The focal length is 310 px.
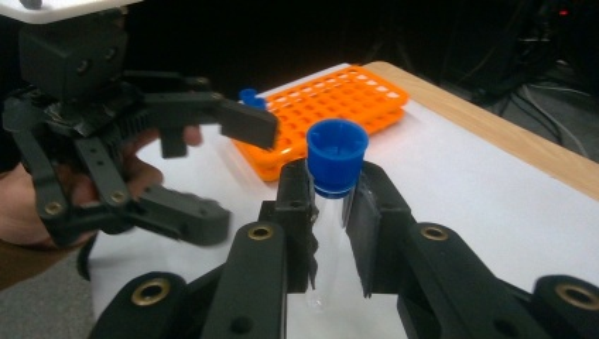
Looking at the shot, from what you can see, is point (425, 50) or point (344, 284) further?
point (425, 50)

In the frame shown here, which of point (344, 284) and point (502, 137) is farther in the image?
point (502, 137)

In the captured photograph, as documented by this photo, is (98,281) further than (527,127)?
No

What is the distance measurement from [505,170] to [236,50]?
0.951 m

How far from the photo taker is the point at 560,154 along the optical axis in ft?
1.372

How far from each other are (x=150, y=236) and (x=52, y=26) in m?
0.259

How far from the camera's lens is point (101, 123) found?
0.152m

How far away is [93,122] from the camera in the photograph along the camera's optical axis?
0.150 m

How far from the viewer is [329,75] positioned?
48.2cm

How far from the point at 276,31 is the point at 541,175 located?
3.359ft

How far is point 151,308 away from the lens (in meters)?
0.053

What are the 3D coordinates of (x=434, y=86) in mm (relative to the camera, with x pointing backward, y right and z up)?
(-562, 250, 153)

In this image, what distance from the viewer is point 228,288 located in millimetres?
52

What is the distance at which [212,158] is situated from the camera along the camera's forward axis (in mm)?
426

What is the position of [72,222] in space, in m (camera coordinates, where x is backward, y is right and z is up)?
(-0.131, -0.097, -0.022)

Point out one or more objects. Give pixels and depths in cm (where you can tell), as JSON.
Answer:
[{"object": "tube", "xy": [332, 212], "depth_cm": 9.0}, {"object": "orange rack", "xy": [332, 115]}]

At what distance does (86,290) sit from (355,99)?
1.080 m

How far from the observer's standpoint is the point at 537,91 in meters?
1.613
